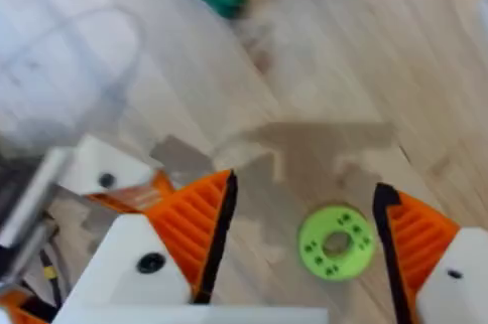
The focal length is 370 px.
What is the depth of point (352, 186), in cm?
44.3
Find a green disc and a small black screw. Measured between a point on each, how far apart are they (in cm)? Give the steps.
Green disc: pixel (336, 233), depth ~ 44.4 cm
Small black screw: pixel (151, 261), depth ~ 14.0 cm
Gap across the image ~ 11.0 cm
Depth gap = 44.4 - 14.0 = 30.4 cm
Straight-line distance = sqrt(gap across the image**2 + depth gap**2) = sqrt(11.0**2 + 30.4**2) = 32.3 cm
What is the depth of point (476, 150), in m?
0.450
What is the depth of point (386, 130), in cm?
43.9
